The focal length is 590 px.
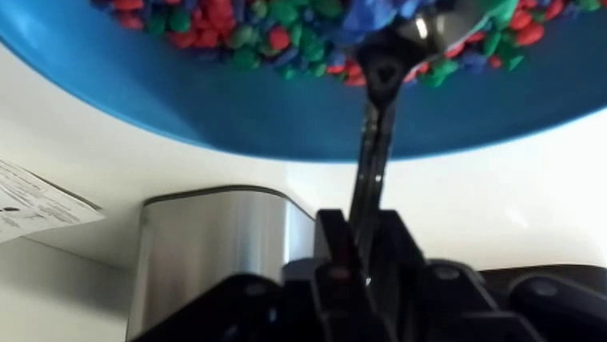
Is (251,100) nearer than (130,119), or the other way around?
(130,119)

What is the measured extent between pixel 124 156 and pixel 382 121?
0.233 metres

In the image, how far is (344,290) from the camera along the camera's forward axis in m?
0.122

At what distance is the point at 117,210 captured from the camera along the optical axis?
17.23 inches

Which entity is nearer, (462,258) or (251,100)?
(251,100)

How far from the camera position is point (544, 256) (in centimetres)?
53.5

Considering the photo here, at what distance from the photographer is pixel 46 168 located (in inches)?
14.49

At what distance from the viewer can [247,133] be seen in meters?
0.193

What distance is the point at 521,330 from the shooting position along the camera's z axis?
4.07 inches

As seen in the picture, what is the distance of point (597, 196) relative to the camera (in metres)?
0.396

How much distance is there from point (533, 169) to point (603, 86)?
0.199 meters

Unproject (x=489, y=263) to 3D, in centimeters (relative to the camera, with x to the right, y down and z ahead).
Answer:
(16.9, 8.5, 55.7)

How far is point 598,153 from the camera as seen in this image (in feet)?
1.105

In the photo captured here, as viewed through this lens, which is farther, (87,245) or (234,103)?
(87,245)

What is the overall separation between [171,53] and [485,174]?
244 mm

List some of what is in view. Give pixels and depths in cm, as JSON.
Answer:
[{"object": "silver spoon", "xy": [373, 142], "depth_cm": 15.9}, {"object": "blue bowl", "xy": [179, 102], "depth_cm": 18.1}]

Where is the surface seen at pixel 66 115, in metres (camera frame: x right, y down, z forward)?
(-0.126, -0.029, 0.302)

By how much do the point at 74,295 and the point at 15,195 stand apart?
0.640 feet
